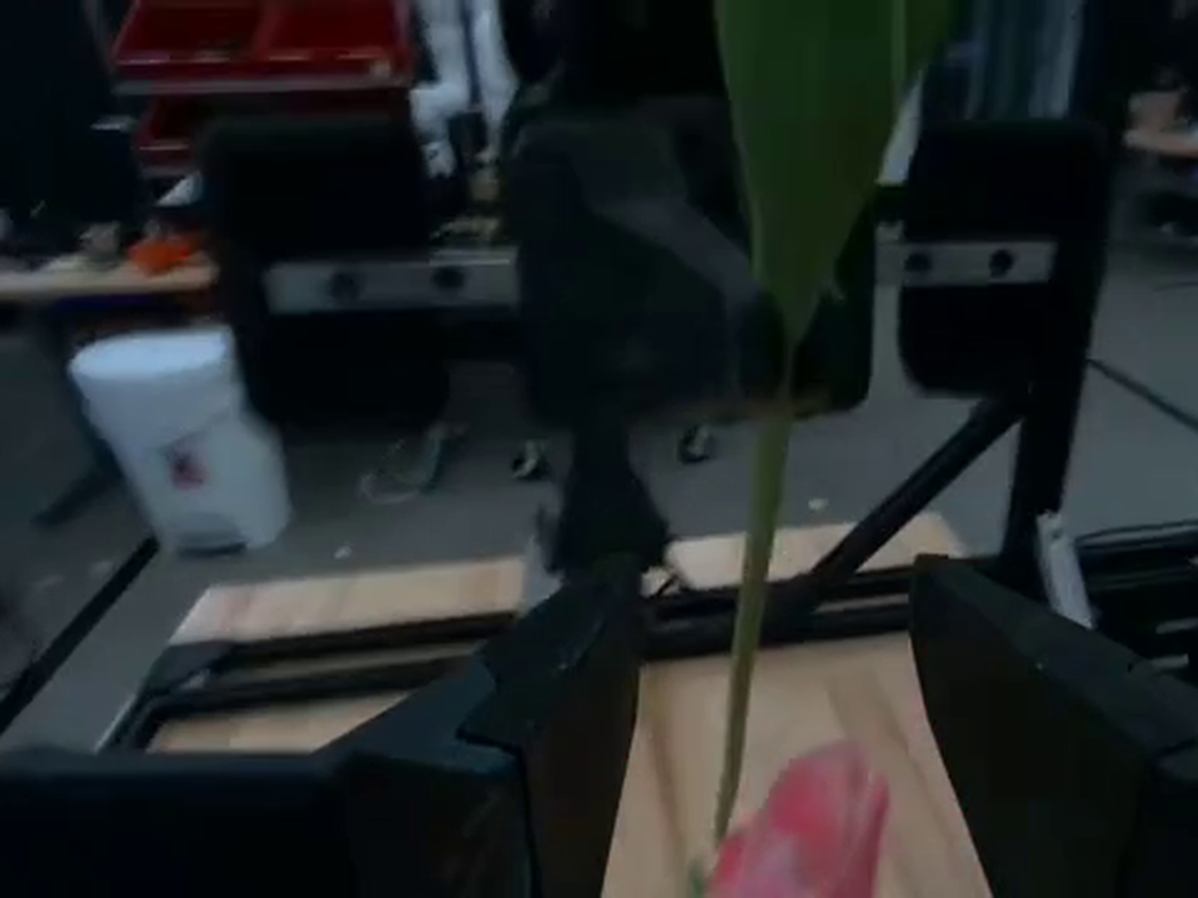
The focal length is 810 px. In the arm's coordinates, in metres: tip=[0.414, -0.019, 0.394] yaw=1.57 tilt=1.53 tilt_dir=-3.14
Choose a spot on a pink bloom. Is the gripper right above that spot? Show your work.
Pink bloom: pixel (802, 824)
Spot straight below the gripper: below the picture
Error right in the picture ≈ 0.006 m
Error up in the picture ≈ 0.031 m
Picture right, in the arm's axes = (cos(yaw), sin(yaw)) = (cos(1.57), sin(1.57)) = (0.001, 1.000)
Picture up, in the arm's axes = (-sin(yaw), cos(yaw)) = (-1.000, 0.001)
Move = error right · picture right + error up · picture up = 0.006 · (0.001, 1.000) + 0.031 · (-1.000, 0.001) = (-0.031, 0.006) m
Goal = tip + move = (0.414, -0.019) + (-0.031, 0.006) = (0.383, -0.013) m
Length of the move = √((-0.031)² + 0.006²) = 0.032 m
Lined up (within 0.02 m)? 0.032 ≥ 0.02, so no
